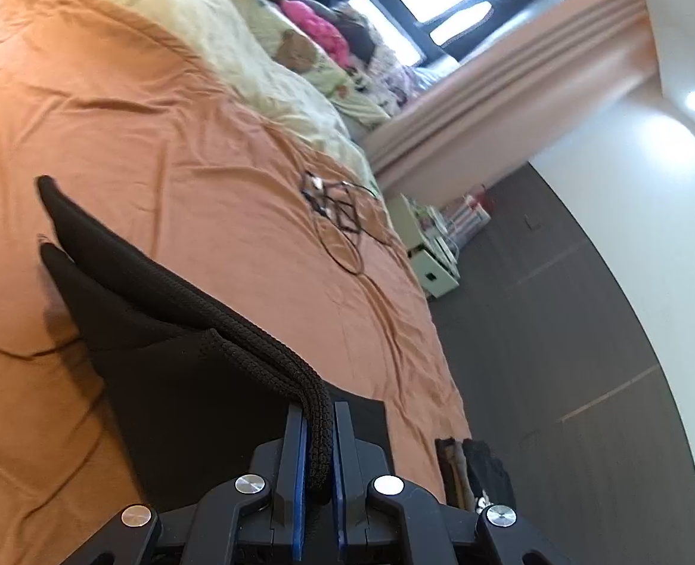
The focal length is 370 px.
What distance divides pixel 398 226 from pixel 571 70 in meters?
1.23

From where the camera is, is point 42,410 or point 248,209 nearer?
point 42,410

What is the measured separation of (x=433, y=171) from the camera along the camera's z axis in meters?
1.75

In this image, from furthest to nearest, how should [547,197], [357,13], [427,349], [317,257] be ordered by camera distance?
[547,197] > [357,13] > [427,349] > [317,257]

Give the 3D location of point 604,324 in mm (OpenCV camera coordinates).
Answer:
(1152, 152, 1345)

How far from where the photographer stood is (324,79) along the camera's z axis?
4.640 ft

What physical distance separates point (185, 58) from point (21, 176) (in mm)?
503

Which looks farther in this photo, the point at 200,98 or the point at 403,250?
the point at 403,250

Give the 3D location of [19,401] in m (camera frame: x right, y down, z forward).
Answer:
(-0.249, 0.085, 0.186)

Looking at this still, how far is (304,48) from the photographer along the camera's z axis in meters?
1.29

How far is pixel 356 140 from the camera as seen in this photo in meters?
1.63

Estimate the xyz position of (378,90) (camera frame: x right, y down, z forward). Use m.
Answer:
(0.158, -0.894, 1.552)

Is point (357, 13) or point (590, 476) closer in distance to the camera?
point (590, 476)

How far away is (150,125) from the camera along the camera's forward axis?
0.51 metres

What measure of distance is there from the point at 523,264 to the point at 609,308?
1.645ft

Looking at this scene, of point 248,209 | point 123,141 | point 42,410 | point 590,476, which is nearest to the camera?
point 42,410

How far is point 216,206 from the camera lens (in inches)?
21.31

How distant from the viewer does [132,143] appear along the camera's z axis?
0.46 m

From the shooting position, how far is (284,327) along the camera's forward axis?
51.5 cm

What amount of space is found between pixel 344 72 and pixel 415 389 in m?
1.34

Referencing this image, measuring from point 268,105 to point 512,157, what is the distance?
4.594 feet

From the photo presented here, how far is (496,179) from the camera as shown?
1861 millimetres

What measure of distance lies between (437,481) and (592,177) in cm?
177.5
